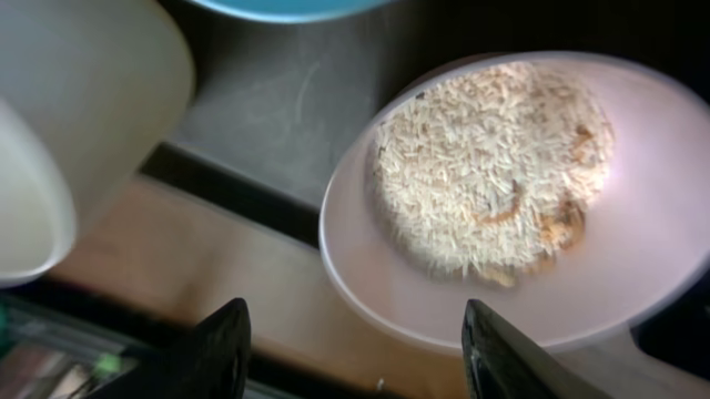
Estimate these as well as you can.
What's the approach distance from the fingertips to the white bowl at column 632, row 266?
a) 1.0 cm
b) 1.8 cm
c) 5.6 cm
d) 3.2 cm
d
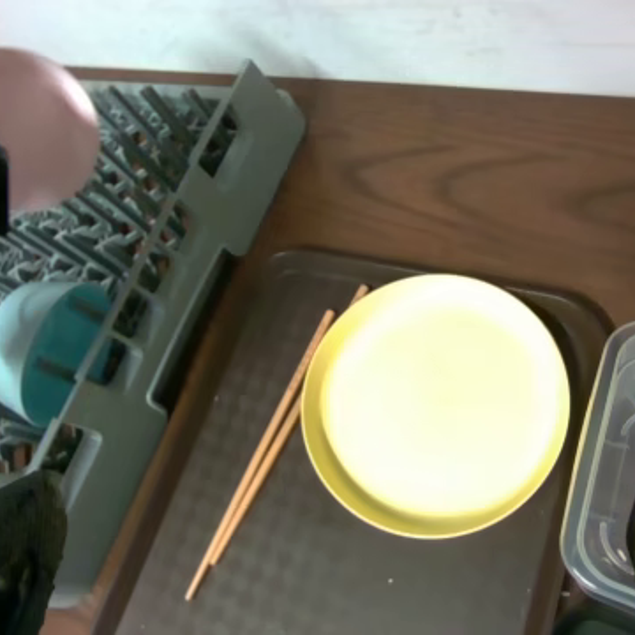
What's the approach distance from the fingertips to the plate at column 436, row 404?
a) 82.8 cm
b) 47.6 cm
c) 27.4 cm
c
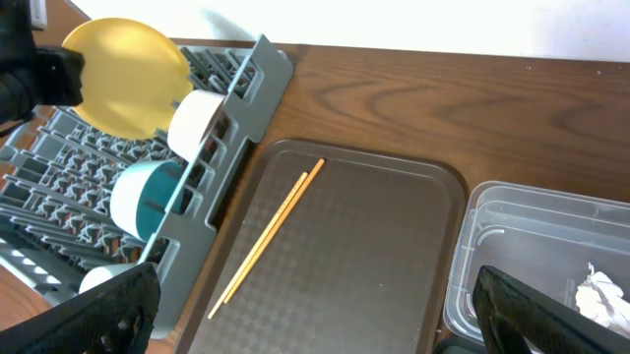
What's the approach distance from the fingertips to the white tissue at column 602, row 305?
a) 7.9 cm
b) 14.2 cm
b
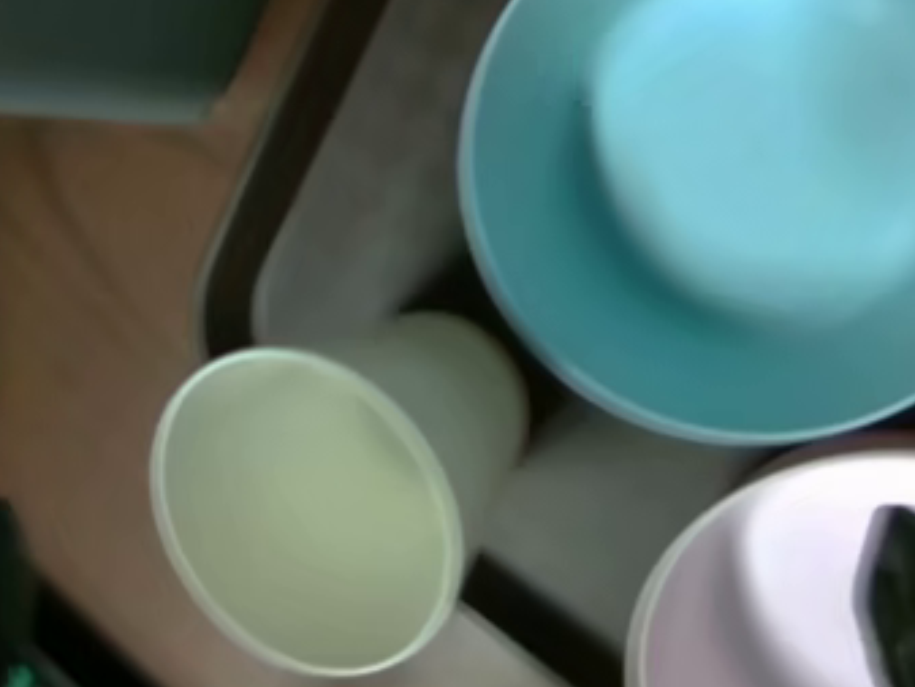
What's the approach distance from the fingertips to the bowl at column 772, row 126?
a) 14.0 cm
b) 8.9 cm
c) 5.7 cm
a
